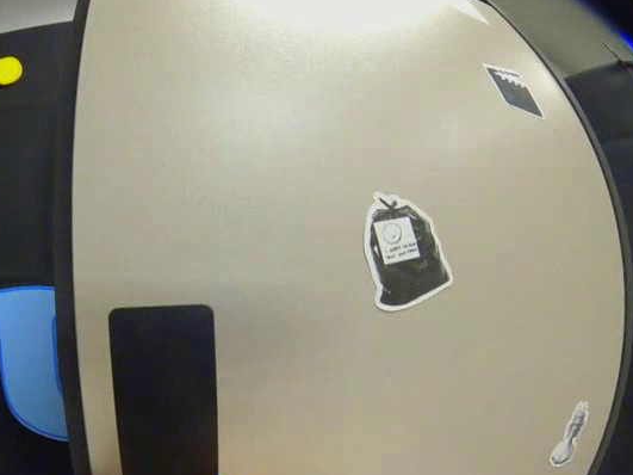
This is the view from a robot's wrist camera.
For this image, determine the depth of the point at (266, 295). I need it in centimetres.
It's 15.9 cm away.
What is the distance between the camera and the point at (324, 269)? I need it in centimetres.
17.0 cm from the camera.
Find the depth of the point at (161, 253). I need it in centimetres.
Roughly 14.9 cm.
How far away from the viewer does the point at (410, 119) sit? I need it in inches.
I'd estimate 8.2 in.
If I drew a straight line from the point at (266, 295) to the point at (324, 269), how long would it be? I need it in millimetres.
I get 29 mm.
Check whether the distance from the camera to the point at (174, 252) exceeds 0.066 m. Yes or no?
Yes
